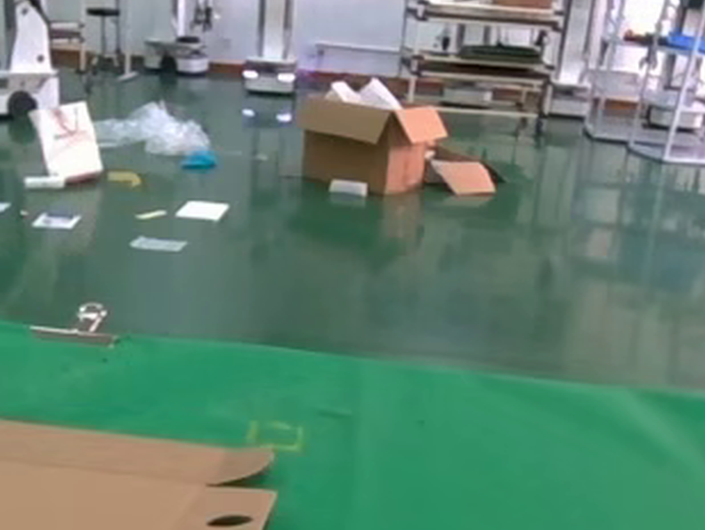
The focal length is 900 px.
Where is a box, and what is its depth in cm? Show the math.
Location: (373, 147)
Edge pixels: (304, 141), (425, 152)
Size in the image = √((425 - 304)² + (152 - 141)²) = 121 px
Real size ≈ 54.6 cm
Depth = focal length · real size / size in the image = 900 · 54.6 / 121 = 406.1 cm
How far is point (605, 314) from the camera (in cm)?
297.1
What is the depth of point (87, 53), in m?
5.623
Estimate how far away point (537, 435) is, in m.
0.646
